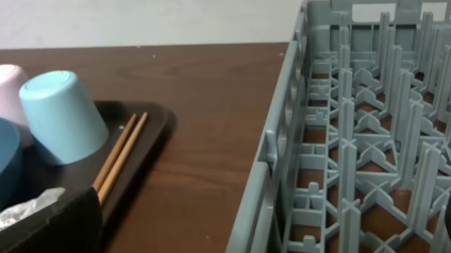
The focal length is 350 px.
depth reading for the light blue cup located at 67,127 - 357 mm
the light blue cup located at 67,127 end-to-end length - 97 mm
